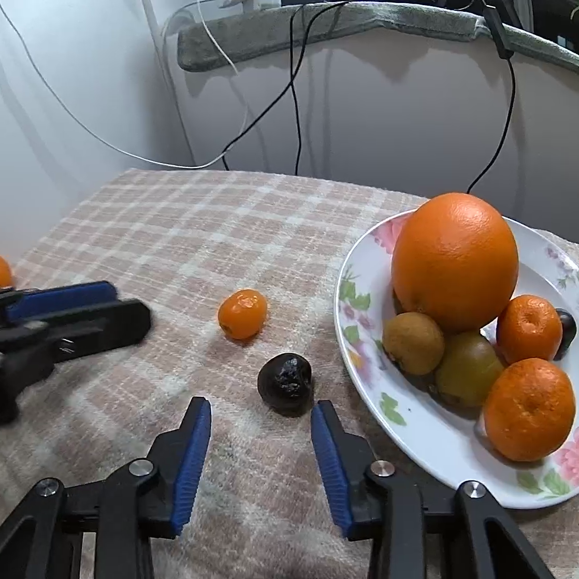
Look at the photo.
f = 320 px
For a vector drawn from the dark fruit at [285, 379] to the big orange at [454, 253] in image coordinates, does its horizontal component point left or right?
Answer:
Right
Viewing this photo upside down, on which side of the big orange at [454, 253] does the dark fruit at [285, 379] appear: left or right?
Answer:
Right
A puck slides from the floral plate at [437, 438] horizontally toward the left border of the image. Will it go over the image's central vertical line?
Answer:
Yes
